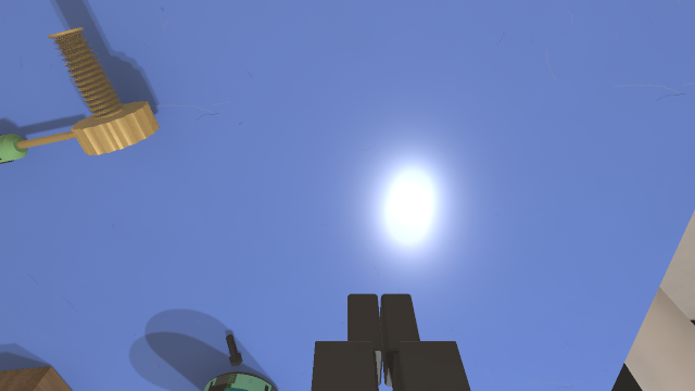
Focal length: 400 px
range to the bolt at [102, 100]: 0.20 m
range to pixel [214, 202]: 0.26 m
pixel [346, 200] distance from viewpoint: 0.25 m
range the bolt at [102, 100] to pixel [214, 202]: 0.09 m
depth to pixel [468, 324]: 0.31 m
